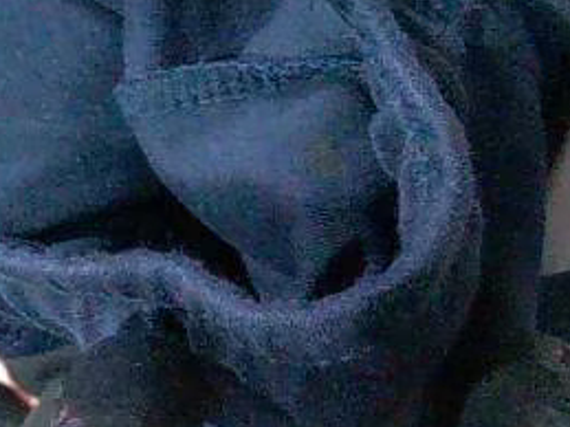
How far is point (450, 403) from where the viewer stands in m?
0.085

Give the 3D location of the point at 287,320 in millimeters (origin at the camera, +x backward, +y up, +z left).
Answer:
(-77, -9, 0)

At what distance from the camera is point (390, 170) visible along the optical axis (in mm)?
91

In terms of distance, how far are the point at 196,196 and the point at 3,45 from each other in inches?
2.37

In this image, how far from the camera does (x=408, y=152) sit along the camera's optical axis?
0.084 m

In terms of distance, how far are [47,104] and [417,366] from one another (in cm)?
8.5

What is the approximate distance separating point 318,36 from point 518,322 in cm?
4.1

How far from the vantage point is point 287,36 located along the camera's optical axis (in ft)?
0.369

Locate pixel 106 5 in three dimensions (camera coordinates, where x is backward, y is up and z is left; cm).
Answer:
(-14.4, 3.2, 2.8)

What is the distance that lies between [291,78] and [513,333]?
0.039 meters

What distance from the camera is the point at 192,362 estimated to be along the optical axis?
85 mm

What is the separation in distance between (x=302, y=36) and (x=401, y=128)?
0.029 metres

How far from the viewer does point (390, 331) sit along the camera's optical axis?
0.077 m

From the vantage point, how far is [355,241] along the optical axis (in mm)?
94

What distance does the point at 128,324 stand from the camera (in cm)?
8.8

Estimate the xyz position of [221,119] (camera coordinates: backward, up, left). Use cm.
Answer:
(-10.9, 1.1, 0.8)

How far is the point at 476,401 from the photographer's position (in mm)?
79

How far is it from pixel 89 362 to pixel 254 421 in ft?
0.062
